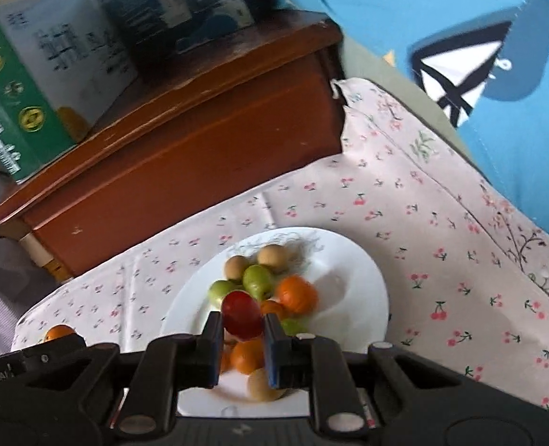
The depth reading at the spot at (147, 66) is 56.7cm.
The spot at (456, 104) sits 19.3cm from the camera.
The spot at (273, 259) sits 31.7cm from the camera.
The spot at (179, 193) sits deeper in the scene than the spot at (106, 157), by 5.6cm.
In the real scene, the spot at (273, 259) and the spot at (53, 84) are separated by 31.6cm, point to point.
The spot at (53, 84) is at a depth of 32.4cm.
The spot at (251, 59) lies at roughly 33.6cm from the camera.
